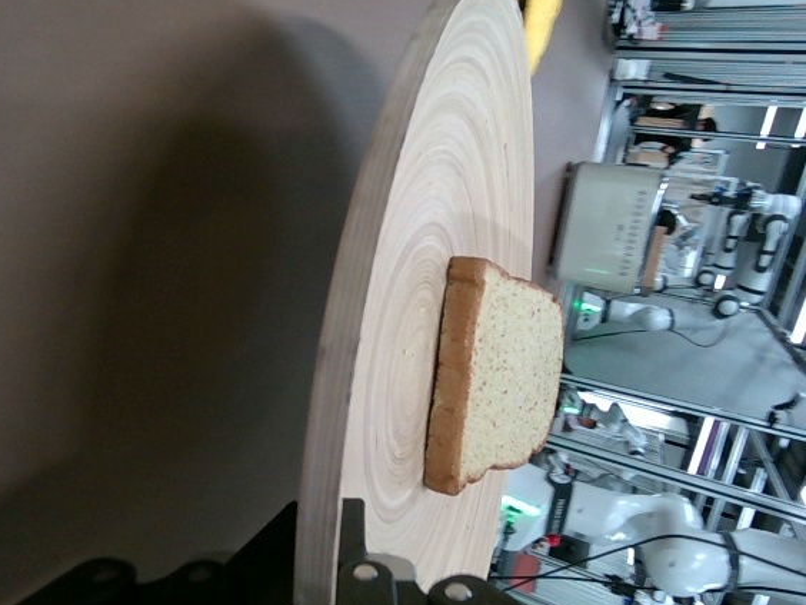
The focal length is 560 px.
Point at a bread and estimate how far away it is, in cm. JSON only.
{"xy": [499, 346], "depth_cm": 27.5}
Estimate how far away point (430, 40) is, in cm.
14.6
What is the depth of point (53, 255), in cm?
13.8
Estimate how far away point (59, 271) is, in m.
0.141
